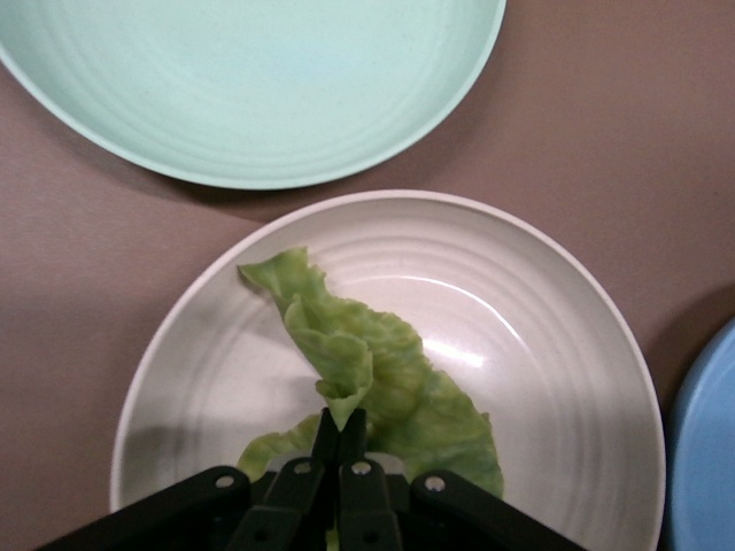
I'm checking: the spot at x=303, y=402 further than 9.5 inches from the camera? True or false?
False
Give me the range from the camera to the spot at x=416, y=439. Roughly is fine.
6 inches
Now find how far the spot at x=471, y=210 is from the spot at x=516, y=29. Roughly is fine.
4 inches
